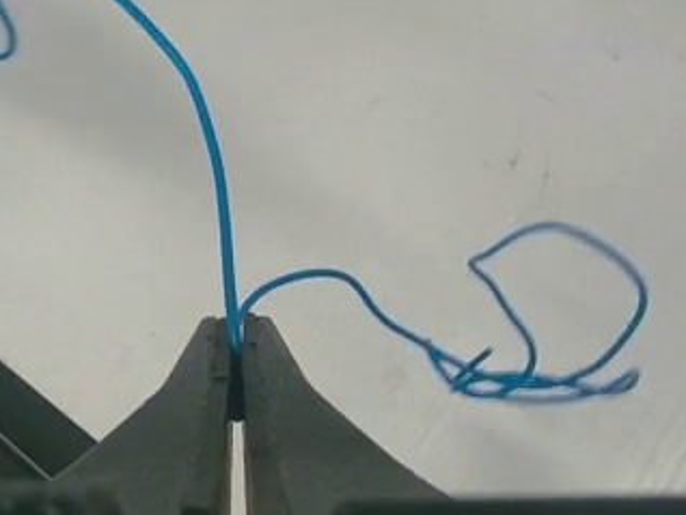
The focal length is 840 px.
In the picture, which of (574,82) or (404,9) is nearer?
(574,82)

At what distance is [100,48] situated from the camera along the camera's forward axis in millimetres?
492

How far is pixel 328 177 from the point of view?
0.439 meters

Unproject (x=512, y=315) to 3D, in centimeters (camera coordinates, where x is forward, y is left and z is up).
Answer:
(40.2, -7.7, -2.7)

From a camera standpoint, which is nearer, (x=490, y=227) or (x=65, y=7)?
(x=490, y=227)

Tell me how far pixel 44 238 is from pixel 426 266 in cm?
22.0

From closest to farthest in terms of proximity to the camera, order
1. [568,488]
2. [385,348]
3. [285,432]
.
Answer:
[285,432], [568,488], [385,348]

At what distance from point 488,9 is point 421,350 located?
0.583ft

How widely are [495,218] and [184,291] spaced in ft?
0.536

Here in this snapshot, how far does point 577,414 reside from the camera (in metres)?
0.386

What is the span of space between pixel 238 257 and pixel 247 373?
33.0 cm

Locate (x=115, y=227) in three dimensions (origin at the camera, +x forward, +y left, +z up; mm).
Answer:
(462, 128, 17)

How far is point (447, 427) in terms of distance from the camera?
1.304 feet

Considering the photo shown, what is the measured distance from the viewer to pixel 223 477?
0.085m

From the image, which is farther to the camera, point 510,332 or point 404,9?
point 404,9

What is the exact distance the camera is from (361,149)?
0.438 metres

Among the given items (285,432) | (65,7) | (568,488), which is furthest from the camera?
(65,7)

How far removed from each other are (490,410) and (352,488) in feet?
1.075

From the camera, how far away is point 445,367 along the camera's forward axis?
15.90 inches

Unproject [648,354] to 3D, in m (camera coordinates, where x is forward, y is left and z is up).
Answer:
(0.386, -0.132, -0.042)

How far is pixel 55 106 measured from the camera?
49.0 centimetres

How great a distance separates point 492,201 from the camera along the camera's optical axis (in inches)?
16.39

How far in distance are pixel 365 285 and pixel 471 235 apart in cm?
5.6
